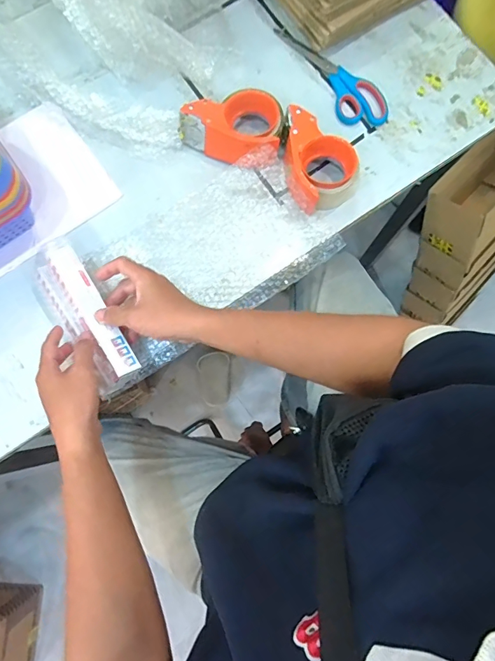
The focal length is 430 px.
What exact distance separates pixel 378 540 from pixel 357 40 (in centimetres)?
75.5

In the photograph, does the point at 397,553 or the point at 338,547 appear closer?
the point at 397,553

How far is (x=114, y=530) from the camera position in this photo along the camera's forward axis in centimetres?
42.7

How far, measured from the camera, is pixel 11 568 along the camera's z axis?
1.257 metres

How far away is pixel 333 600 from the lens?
238mm

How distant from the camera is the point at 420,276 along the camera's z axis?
89.5 centimetres

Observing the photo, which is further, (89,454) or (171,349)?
(171,349)

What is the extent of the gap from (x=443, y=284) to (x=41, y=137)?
29.89 inches

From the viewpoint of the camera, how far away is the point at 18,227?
1.942ft

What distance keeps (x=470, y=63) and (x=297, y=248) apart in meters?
0.422

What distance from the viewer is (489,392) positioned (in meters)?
0.245

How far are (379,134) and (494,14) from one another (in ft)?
0.937

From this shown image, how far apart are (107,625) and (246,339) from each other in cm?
29.4

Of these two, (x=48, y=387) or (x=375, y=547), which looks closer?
(x=375, y=547)

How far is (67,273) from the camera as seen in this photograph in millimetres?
539

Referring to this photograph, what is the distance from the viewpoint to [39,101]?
2.175 feet

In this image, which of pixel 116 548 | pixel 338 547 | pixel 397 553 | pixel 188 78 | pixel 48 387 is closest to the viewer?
pixel 397 553

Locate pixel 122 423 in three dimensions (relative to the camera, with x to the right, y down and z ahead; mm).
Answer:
(-211, 157, 723)

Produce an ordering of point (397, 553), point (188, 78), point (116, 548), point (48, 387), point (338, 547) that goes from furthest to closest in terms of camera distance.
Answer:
point (188, 78) > point (48, 387) > point (116, 548) > point (338, 547) > point (397, 553)

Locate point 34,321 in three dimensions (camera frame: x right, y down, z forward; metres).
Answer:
(-0.299, -0.012, 0.603)

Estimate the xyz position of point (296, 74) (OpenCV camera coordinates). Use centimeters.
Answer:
(7.9, -41.0, 68.8)

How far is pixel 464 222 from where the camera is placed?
0.692 meters

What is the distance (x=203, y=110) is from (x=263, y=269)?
0.239 metres
